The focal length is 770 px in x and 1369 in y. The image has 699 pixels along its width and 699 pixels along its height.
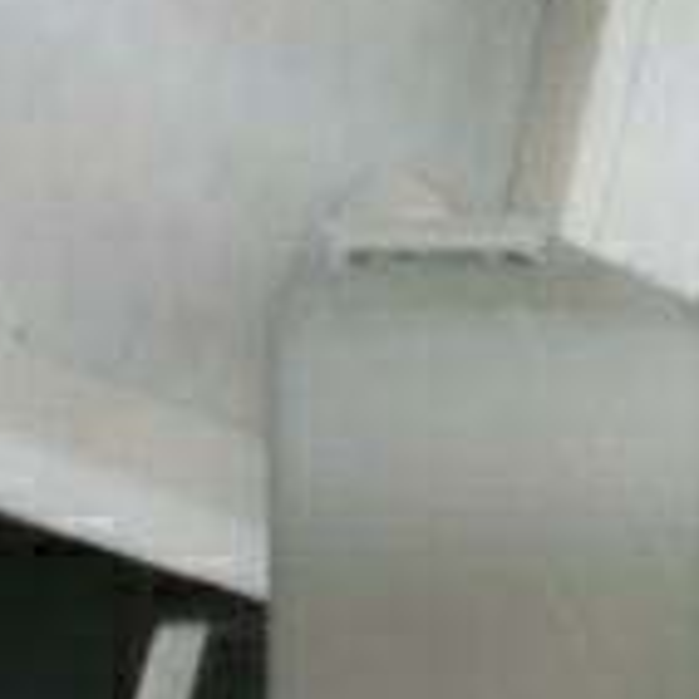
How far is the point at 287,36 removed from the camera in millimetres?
141

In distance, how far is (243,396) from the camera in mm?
151

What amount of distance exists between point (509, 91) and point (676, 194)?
1.34 inches

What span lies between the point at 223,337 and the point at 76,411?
0.027 m

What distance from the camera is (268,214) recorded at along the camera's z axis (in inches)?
5.75

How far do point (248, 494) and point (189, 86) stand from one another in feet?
0.140

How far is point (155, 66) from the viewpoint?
0.139 m

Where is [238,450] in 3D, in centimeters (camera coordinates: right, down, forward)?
(-2.0, 1.0, 14.6)

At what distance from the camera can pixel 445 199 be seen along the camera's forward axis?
149 millimetres

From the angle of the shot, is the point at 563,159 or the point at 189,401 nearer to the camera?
the point at 563,159

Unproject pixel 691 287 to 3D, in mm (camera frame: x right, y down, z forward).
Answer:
(59, -6, 131)

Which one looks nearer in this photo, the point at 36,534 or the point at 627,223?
the point at 627,223

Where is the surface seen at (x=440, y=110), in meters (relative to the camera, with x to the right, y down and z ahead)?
(0.017, -0.026, 0.147)

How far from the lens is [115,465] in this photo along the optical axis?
0.412ft

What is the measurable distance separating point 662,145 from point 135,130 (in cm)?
9.2

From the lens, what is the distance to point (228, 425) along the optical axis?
0.151 metres

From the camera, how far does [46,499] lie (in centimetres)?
12.1

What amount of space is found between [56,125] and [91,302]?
1.9 centimetres

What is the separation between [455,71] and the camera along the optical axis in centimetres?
14.6

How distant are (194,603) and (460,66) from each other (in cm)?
7.9
